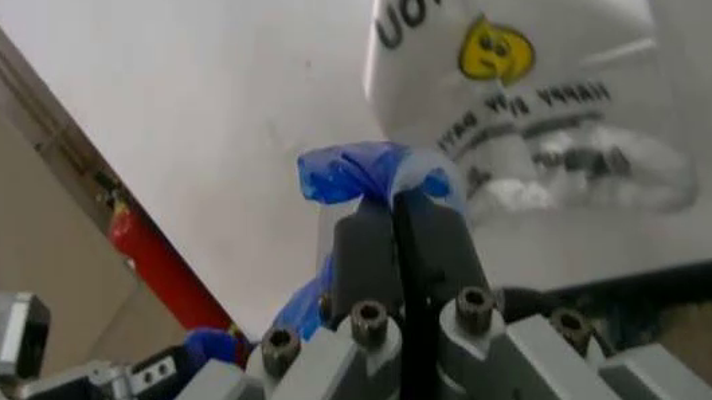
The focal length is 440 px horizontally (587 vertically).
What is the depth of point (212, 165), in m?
0.792
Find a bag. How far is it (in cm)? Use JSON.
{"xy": [513, 55], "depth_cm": 45.9}
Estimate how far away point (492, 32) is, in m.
0.465
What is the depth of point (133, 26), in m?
0.685
